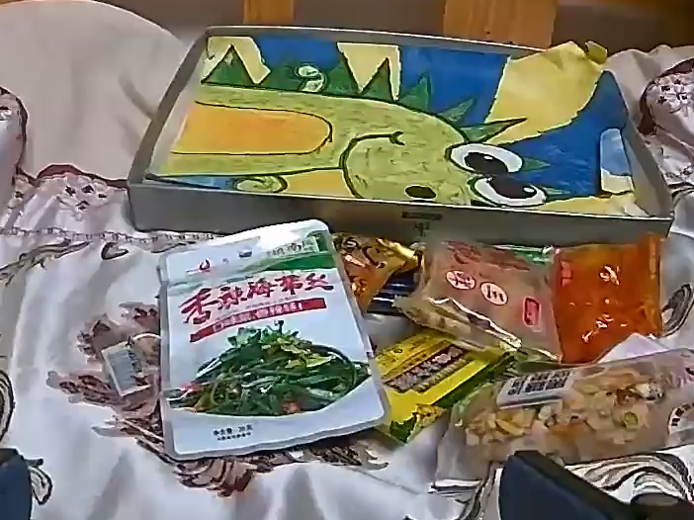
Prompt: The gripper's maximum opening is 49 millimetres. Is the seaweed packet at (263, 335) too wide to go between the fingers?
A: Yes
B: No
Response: A

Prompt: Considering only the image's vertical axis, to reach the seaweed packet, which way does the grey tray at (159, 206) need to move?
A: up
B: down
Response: B

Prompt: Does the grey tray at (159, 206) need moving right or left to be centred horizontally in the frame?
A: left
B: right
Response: B

